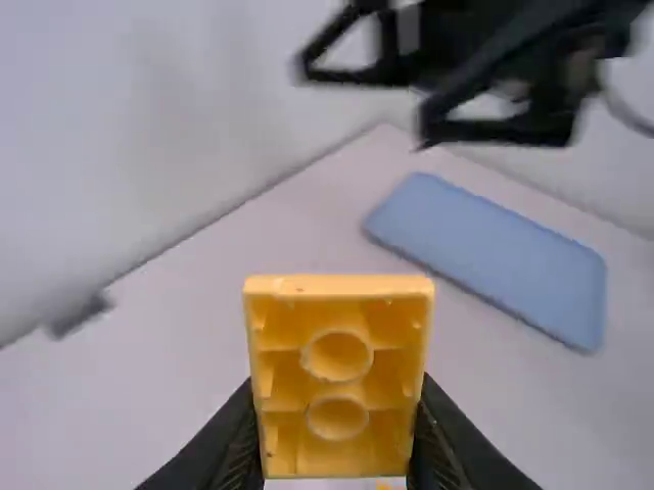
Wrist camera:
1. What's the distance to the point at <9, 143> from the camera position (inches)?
About 12.9 inches from the camera.
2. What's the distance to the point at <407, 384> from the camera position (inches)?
About 3.1 inches from the camera.
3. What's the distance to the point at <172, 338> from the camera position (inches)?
About 17.0 inches from the camera.
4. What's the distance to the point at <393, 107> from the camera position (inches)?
About 38.9 inches from the camera.
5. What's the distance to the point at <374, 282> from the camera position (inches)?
About 2.9 inches from the camera.
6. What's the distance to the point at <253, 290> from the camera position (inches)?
About 2.7 inches from the camera.
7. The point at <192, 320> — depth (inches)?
It's roughly 17.9 inches from the lens.
